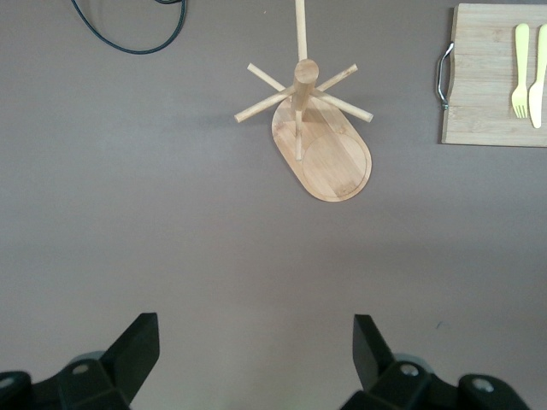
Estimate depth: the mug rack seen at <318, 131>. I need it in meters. 0.611 metres
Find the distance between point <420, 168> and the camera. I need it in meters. 0.623 metres
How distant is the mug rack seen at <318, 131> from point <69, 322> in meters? 0.635 metres
